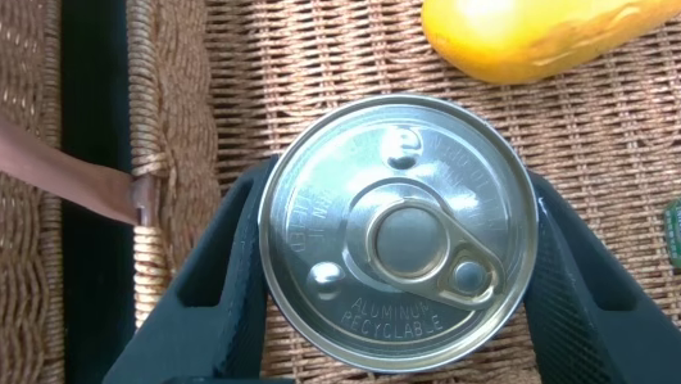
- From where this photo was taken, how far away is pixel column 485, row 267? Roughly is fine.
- 10 centimeters
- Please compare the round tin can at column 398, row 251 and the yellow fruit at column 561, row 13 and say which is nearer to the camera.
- the round tin can
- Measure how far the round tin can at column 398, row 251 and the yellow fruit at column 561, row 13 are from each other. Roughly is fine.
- 12 centimeters
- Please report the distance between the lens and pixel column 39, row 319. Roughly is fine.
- 18 centimeters
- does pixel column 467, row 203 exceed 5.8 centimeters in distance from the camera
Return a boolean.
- true
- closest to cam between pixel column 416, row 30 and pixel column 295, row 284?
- pixel column 295, row 284
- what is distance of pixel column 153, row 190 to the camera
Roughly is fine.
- 14 centimeters
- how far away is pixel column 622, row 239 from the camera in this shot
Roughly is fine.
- 19 centimeters
